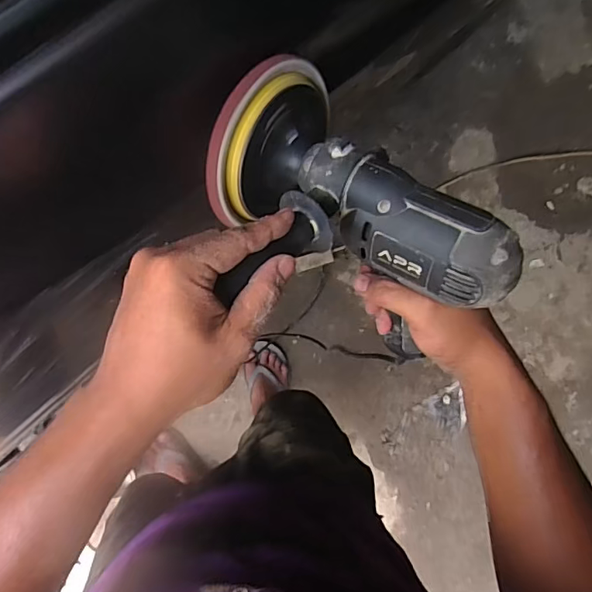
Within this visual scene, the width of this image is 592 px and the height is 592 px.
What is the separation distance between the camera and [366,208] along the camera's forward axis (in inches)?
13.75

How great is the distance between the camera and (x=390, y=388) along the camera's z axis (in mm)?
1467

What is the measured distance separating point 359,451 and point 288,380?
29.5 centimetres

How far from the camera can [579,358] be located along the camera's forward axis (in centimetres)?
156.8

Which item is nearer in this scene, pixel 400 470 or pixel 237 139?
pixel 237 139

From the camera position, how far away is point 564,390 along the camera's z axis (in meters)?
1.517

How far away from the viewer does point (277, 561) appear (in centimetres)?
38.5

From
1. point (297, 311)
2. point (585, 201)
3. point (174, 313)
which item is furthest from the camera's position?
point (585, 201)

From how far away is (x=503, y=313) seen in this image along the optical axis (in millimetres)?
1469

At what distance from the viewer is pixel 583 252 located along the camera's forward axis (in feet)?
5.161

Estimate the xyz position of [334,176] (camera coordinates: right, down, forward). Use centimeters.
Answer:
(2.8, -8.6, 35.4)

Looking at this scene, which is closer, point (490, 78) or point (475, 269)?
point (475, 269)

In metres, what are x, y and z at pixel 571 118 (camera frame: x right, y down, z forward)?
(0.882, -0.567, 1.572)

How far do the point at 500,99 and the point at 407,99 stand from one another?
0.997 feet

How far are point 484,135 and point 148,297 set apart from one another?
148.8 centimetres

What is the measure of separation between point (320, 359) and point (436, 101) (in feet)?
2.752

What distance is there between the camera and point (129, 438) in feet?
0.892

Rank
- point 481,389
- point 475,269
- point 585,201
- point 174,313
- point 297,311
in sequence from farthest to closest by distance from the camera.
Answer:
point 585,201 > point 297,311 > point 481,389 > point 475,269 > point 174,313

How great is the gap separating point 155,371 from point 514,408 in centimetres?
26.7

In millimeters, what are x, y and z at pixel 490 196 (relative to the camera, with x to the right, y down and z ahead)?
(579, -297, 1465)

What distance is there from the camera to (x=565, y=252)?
5.052ft

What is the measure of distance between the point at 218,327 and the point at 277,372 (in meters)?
1.085

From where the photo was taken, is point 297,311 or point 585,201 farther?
point 585,201
